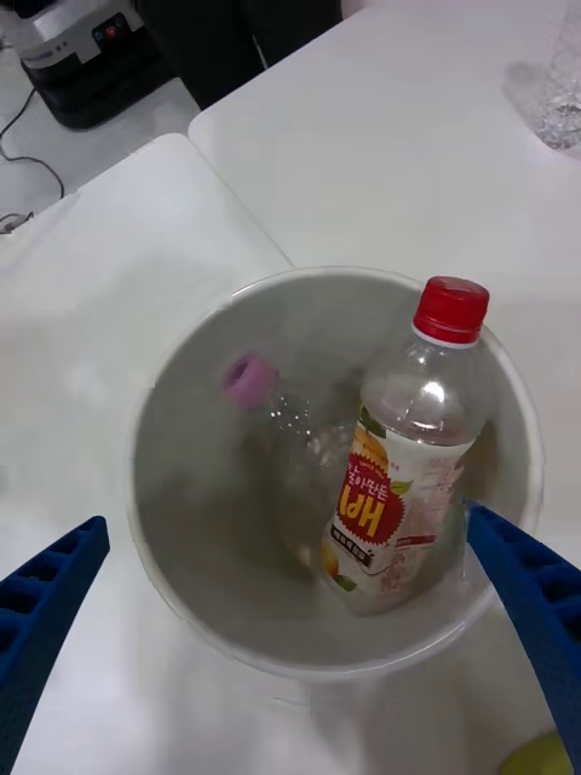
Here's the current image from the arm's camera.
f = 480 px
(1) What does the bottle near (400, 488) measure across? I need it in centimetres. Format: JSON
Solution: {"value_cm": 5.7}
(2) What does the red cap near (453, 310) measure across? I need it in centimetres. Format: JSON
Solution: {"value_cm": 3.0}
(3) What is the true 3D distance from the red cap near (453, 310) to the bottle near (400, 488)? I need it in centimetres. Format: JSON
Solution: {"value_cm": 9.5}
(4) From the camera, how far is the red cap near (453, 310)? I need it in centimetres. Format: JSON
Solution: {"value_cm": 22.0}
